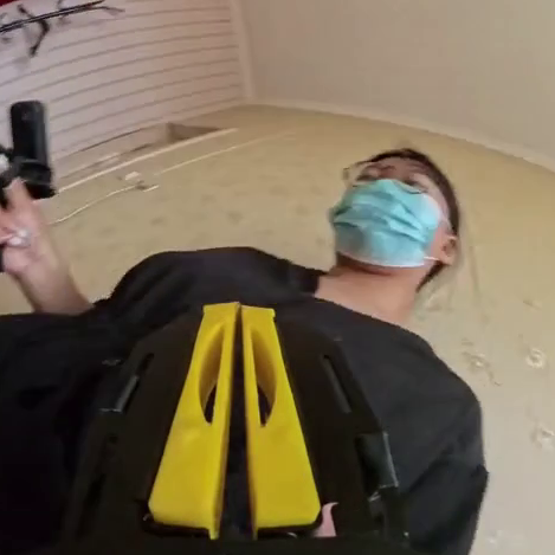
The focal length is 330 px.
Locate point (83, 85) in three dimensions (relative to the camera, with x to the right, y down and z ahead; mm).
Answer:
(-1643, -1745, 2373)

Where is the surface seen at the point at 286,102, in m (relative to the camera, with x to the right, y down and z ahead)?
(0.126, -1.828, 3.256)

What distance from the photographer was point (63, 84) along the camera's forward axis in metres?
2.241

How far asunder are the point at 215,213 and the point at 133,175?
807 millimetres

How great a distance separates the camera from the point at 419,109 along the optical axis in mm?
2405

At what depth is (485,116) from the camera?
81.69 inches

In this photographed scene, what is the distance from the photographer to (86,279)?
1023mm

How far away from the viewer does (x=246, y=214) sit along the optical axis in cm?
131.4

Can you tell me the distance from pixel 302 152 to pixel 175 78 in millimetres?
1959

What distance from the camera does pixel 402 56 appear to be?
2238mm

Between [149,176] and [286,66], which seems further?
[286,66]

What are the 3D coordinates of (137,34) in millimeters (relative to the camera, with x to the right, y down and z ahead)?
(-1206, -2277, 2466)

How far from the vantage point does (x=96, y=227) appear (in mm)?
1314

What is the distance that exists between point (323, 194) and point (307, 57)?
7.205ft

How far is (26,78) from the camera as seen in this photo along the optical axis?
198.5 cm

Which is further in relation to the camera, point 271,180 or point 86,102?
point 86,102

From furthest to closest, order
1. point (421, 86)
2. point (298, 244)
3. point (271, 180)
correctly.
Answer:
1. point (421, 86)
2. point (271, 180)
3. point (298, 244)

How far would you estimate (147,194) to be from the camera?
1.552 metres

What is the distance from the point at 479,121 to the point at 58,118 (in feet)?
11.139

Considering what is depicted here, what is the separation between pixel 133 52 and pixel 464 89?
9.118ft

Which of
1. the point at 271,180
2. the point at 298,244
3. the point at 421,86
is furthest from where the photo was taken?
the point at 421,86

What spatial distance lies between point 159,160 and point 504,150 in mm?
2440
